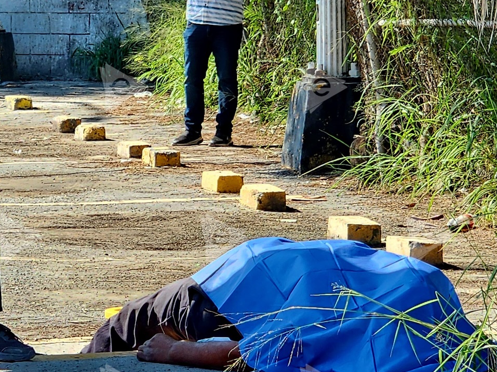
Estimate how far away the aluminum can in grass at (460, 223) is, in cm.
1368.7
